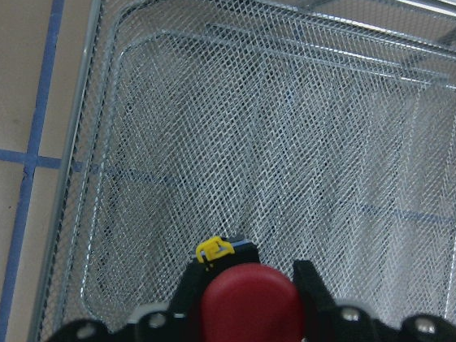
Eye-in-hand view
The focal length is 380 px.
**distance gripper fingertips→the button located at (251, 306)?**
approx 31 mm

